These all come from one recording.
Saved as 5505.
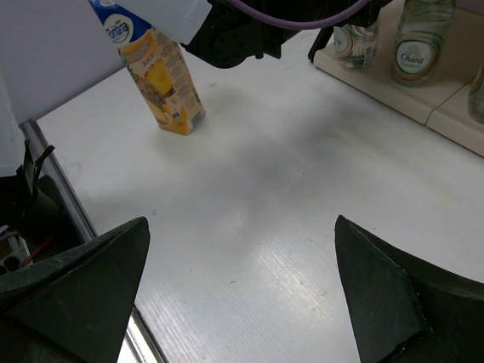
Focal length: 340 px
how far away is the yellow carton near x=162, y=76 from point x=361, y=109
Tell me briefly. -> Around 0.308 m, point to point.
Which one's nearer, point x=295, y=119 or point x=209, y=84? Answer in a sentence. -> It's point x=295, y=119.
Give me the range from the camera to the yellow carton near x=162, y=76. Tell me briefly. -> About 0.485 m.
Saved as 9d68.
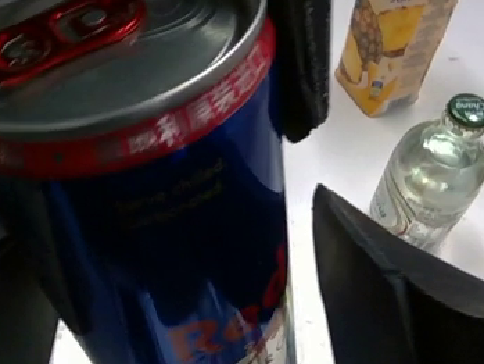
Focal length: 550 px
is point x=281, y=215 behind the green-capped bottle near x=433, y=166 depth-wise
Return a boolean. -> false
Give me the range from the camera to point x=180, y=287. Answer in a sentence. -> It's 0.088 m away.
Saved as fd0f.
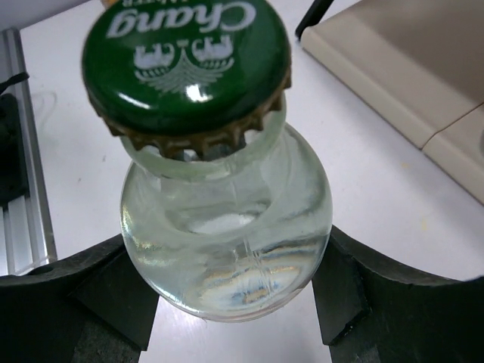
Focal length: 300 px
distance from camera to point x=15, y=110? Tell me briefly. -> Maybe 0.448 m.
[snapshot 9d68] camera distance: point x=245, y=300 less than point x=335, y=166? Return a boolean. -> true
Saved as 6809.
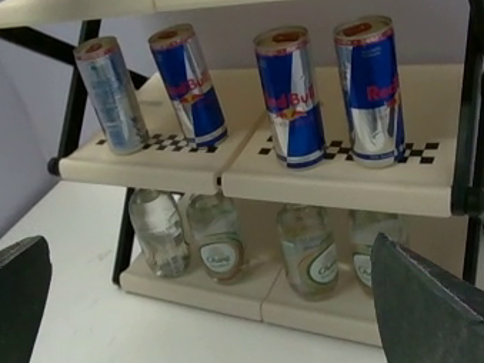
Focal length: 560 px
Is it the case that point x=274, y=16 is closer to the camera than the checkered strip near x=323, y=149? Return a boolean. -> false
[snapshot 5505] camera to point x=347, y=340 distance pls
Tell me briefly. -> Looks like 0.341 m.
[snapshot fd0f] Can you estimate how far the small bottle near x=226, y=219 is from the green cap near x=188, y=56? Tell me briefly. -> Approximately 0.044 m.
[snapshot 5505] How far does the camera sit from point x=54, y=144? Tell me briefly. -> About 0.637 m.
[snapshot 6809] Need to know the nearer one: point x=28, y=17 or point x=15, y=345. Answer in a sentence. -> It's point x=15, y=345.
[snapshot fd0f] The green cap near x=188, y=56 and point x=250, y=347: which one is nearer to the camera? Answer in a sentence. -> The green cap near x=188, y=56 is nearer.
